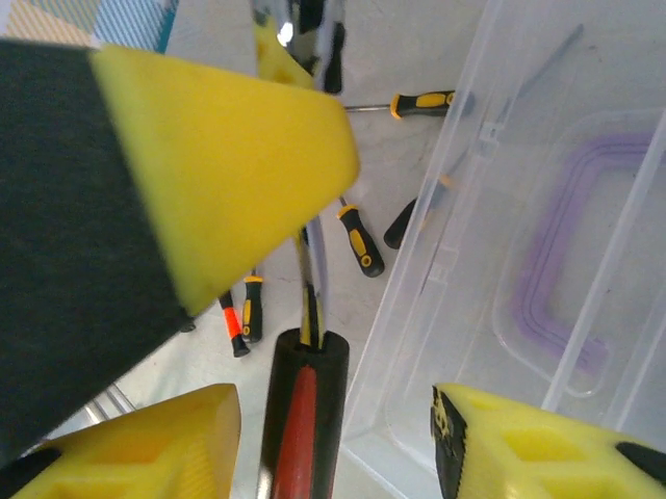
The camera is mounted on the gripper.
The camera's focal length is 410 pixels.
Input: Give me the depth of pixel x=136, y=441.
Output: 70 millimeters
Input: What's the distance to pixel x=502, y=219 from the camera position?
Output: 257 millimeters
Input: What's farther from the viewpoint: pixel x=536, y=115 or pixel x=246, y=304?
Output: Pixel x=246, y=304
